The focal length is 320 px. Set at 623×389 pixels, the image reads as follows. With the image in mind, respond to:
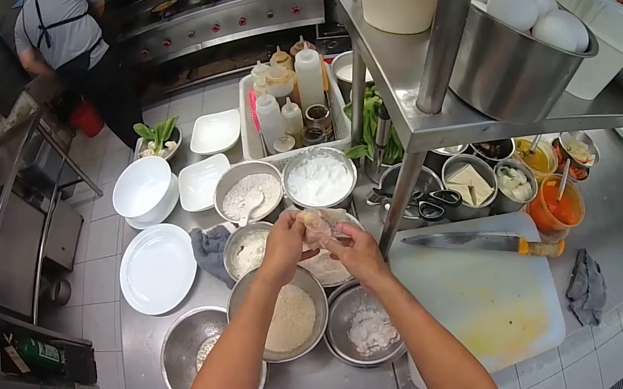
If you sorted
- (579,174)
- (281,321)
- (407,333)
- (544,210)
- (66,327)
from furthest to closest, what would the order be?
(66,327), (579,174), (544,210), (281,321), (407,333)

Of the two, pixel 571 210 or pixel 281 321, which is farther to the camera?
pixel 571 210

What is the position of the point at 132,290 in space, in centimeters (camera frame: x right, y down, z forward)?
(-44.8, 22.5, 66.4)

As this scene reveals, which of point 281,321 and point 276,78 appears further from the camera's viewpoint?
point 276,78

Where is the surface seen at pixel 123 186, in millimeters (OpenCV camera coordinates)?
(-518, -34, 756)

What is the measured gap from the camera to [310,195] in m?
0.723

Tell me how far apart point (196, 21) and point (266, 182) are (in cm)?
164.1

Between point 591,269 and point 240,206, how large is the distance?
2.913 ft

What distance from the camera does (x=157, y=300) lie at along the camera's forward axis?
25.17 inches

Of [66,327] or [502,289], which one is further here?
[66,327]

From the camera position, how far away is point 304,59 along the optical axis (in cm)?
72.2

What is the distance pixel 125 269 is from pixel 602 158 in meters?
1.542

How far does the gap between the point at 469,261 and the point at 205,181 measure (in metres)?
0.674

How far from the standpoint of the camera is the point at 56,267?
1.600 metres

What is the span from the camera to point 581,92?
0.281 m

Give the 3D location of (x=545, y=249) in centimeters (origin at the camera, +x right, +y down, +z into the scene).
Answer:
(54.3, 11.4, 57.3)

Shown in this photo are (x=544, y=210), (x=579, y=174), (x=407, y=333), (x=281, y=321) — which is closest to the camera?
(x=407, y=333)

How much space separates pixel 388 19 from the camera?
340 mm

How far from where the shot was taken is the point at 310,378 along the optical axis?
0.559m

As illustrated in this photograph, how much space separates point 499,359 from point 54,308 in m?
2.344

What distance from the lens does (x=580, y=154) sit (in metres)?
0.673

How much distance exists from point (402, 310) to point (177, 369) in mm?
475

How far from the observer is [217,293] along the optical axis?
0.685m
